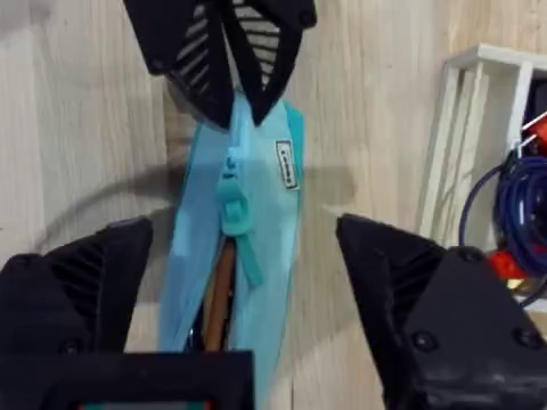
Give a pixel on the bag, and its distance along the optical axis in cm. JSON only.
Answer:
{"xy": [242, 246], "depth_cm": 22.0}

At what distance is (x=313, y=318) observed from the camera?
340 mm

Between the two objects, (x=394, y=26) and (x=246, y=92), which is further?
(x=394, y=26)

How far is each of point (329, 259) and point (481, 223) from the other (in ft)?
0.370

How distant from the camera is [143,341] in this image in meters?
0.317

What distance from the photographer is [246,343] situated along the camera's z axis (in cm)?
23.5

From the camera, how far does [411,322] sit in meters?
0.117

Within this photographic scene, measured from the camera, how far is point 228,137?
0.779ft

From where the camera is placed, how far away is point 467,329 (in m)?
0.115

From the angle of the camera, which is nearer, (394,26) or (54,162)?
(54,162)

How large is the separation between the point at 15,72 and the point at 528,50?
40.0cm

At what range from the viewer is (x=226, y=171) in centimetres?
21.7

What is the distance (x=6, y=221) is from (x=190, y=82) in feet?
0.625

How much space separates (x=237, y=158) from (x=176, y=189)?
0.110m

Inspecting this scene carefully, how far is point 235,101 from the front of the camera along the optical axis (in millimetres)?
230

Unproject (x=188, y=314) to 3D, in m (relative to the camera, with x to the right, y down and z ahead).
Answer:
(-0.046, 0.060, 0.224)

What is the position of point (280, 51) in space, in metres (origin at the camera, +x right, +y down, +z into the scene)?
(0.004, -0.079, 0.214)

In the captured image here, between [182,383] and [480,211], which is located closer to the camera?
[182,383]
